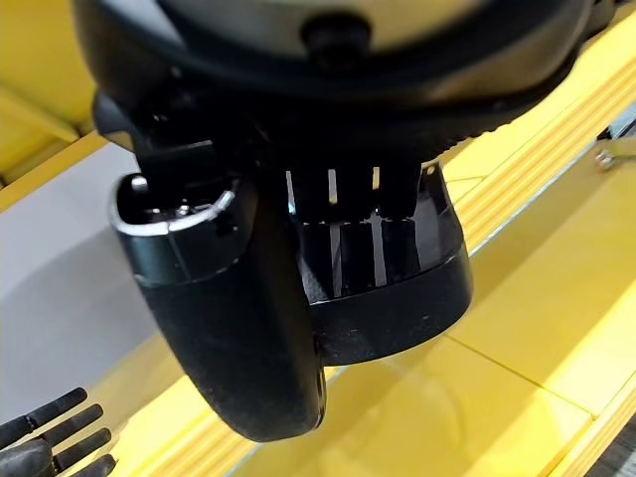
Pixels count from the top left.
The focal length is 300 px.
(1) Which is farther from the spot the photo was taken from, the surface at [212, 280] or the surface at [376, 340]?
A) the surface at [376, 340] B) the surface at [212, 280]
Solution: A
(2) What's nearer the camera in this picture, the surface at [434, 20] or the surface at [308, 420]?
A) the surface at [308, 420] B) the surface at [434, 20]
Solution: B
(3) How far is the surface at [294, 354] from where the picture was taken?
A) 4.8 cm B) 11.3 cm C) 7.3 cm D) 17.3 cm
Solution: C
(4) please estimate depth for the surface at [336, 330]
A) 9.0 cm B) 6.3 cm
Solution: A
(5) What distance separates the surface at [174, 211] from the camera?
A) 9.6 cm B) 5.9 cm
Solution: B
(6) Measure the straight-line distance from the surface at [336, 330] to the surface at [434, 20].
A) 4.0 cm B) 7.5 cm
Solution: B
